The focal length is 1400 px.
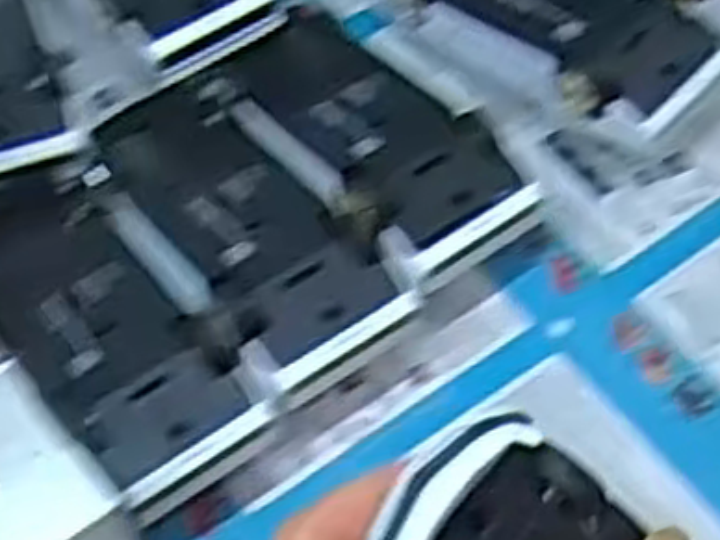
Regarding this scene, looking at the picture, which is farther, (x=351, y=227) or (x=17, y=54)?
(x=17, y=54)

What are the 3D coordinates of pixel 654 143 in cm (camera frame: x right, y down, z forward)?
(9.6, -4.1, 45.4)

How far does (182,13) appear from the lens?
0.479m

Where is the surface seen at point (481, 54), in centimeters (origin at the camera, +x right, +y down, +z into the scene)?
(4.2, -7.5, 48.7)

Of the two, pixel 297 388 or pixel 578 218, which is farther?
pixel 578 218

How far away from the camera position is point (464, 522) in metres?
0.291

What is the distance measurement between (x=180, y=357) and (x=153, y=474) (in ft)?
0.118

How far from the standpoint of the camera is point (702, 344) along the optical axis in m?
0.444

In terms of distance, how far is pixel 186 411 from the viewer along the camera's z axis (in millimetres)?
393

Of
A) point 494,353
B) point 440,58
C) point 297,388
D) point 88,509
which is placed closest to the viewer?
point 88,509

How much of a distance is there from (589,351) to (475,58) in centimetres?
11.4

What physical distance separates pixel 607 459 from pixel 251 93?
16.9 cm

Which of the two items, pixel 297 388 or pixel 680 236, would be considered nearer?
pixel 297 388

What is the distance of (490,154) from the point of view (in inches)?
17.36

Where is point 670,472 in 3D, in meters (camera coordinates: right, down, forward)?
(0.095, 0.062, 0.419)

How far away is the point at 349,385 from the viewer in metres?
0.436

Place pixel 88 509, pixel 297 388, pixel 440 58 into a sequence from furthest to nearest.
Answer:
pixel 440 58 > pixel 297 388 > pixel 88 509

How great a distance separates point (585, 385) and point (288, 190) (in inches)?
4.39

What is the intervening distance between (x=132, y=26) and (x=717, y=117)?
0.674 feet

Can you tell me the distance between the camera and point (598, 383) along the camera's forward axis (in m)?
0.439

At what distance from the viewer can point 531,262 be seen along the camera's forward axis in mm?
463

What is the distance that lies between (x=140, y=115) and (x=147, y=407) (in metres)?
0.125

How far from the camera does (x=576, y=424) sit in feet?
1.413
